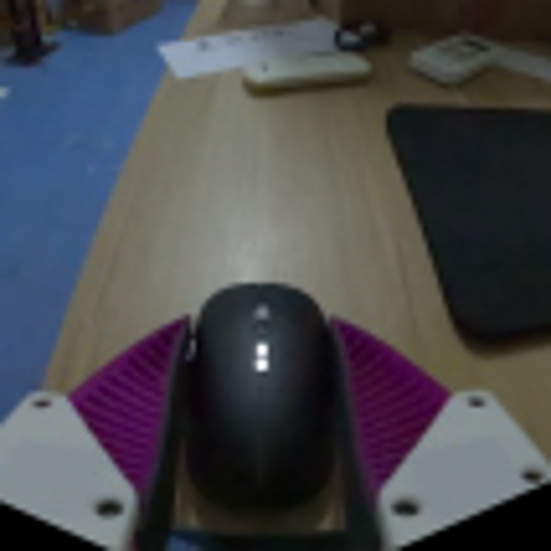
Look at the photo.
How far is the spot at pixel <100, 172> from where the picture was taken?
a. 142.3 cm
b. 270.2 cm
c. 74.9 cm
a.

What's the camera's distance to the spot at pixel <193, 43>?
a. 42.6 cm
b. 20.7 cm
a.

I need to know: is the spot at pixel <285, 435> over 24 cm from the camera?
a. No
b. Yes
a.

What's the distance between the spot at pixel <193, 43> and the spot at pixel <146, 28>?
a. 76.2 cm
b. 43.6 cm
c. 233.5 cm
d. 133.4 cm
c.

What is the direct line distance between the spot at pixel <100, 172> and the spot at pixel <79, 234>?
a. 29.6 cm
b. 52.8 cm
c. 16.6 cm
a.

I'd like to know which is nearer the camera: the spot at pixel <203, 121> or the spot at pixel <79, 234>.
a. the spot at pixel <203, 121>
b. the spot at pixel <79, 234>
a.

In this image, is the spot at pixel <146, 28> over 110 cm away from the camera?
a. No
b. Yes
b.

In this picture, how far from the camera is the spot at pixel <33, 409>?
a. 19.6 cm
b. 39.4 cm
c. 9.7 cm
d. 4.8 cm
c.

